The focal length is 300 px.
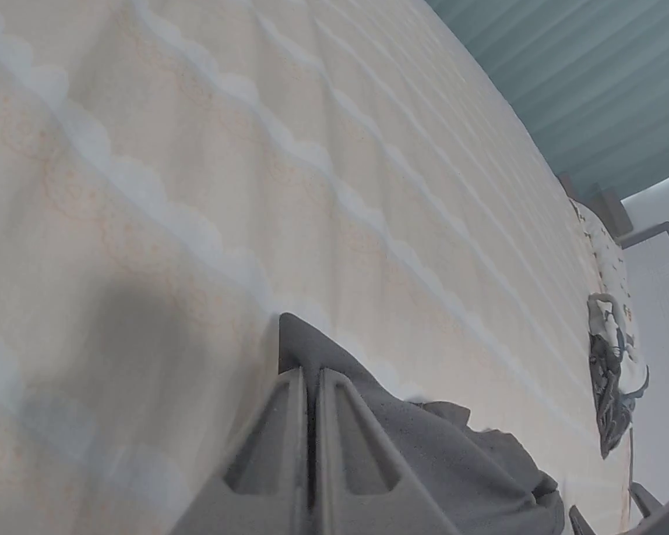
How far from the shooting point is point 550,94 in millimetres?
1123

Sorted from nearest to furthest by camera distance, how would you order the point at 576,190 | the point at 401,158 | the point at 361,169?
the point at 361,169 → the point at 401,158 → the point at 576,190

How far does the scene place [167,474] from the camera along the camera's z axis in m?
0.076

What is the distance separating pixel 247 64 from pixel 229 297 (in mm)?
132

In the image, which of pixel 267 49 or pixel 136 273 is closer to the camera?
pixel 136 273

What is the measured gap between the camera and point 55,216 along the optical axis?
7.1cm

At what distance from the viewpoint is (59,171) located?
7.3cm

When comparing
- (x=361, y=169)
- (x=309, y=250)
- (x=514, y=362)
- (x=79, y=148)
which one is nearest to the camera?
(x=79, y=148)

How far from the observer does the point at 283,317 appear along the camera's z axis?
0.119m

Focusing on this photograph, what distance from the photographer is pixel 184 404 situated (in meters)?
0.086

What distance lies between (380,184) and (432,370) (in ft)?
0.390

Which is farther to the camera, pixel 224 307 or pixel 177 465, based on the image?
pixel 224 307

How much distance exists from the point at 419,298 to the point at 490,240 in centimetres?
16.2

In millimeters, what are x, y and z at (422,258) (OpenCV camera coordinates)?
(58, -5, 198)

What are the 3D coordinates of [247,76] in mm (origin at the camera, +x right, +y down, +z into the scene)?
(-47, -104, 140)

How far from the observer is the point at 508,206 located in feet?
1.267

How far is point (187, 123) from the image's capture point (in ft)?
0.364

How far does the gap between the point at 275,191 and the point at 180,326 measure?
73 mm

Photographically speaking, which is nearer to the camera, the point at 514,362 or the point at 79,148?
the point at 79,148

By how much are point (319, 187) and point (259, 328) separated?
0.080m

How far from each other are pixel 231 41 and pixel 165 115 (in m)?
0.078

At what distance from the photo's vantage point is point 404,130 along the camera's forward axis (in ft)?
0.797

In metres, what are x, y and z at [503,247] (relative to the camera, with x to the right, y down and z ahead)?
(0.191, -0.018, 0.318)
